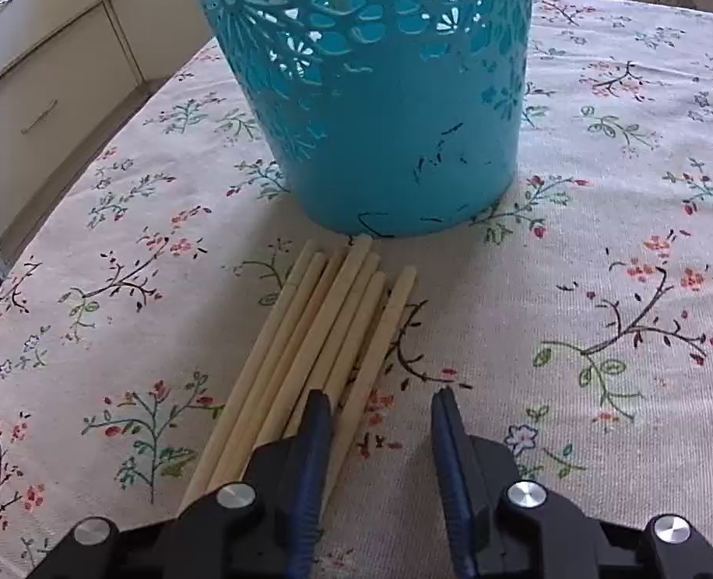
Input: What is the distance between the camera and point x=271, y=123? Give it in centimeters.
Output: The depth is 15.5 centimeters.
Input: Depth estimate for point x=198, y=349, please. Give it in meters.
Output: Its depth is about 0.161 meters.
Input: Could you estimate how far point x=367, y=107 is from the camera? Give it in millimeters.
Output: That's 132 millimeters.
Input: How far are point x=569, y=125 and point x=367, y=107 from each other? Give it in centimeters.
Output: Roughly 12.4 centimeters in a straight line.
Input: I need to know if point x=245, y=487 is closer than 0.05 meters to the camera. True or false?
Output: false
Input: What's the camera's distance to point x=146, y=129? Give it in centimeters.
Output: Approximately 28.2 centimeters.
